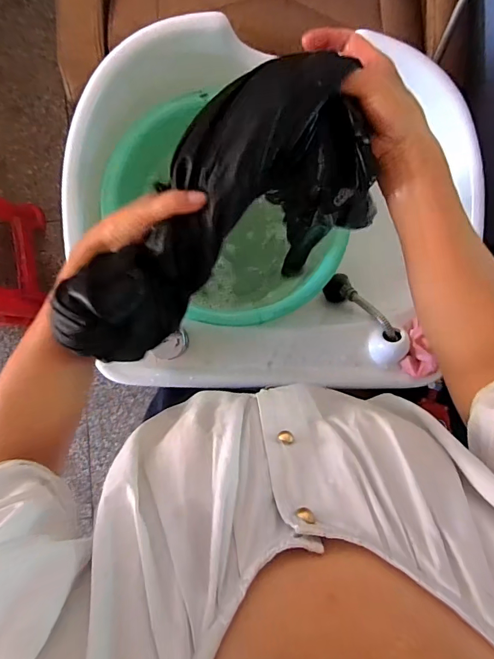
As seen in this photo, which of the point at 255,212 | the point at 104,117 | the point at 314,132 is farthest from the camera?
the point at 255,212

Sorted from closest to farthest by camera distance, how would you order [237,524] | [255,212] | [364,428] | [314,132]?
[237,524], [364,428], [314,132], [255,212]

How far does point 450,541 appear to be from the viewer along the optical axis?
0.219m

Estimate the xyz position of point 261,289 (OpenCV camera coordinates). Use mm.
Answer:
(24, -68, 690)

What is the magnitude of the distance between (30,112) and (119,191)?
3.036ft

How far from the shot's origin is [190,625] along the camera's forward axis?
0.189m

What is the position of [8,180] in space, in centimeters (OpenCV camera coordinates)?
(-71.3, -44.5, 122.4)

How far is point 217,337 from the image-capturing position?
0.626m

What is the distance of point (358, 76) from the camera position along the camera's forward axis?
0.323 m

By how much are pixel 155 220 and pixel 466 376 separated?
0.297m

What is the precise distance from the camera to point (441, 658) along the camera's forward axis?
178 millimetres

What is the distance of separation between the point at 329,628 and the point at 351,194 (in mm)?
307

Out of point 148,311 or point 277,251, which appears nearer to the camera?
point 148,311

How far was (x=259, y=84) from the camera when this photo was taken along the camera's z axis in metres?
0.313

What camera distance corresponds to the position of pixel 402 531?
0.226 meters

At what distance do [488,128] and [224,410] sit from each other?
28.02 inches

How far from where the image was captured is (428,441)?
0.293 metres

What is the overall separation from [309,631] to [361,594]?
0.104ft

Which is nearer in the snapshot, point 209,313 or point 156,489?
point 156,489

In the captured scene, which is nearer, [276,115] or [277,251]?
[276,115]

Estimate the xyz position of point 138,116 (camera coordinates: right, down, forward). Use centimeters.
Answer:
(-15.3, -30.0, 57.8)

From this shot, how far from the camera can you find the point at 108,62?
0.530m

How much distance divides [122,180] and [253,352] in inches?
12.42
